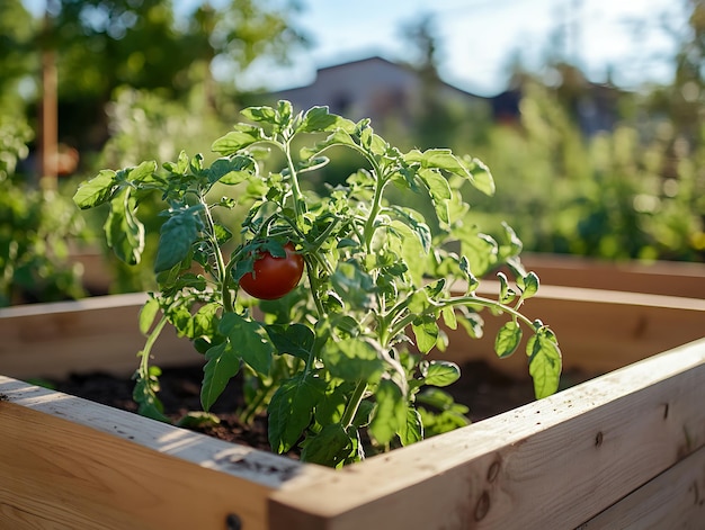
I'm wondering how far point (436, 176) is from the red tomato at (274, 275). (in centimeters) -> Best guess: 20 cm.
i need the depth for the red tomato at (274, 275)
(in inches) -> Its depth is about 50 in.
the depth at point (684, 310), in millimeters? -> Close to 1843 mm.
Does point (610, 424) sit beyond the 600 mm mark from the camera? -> yes
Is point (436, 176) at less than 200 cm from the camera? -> yes
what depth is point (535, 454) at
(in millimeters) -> That's 1182 mm.
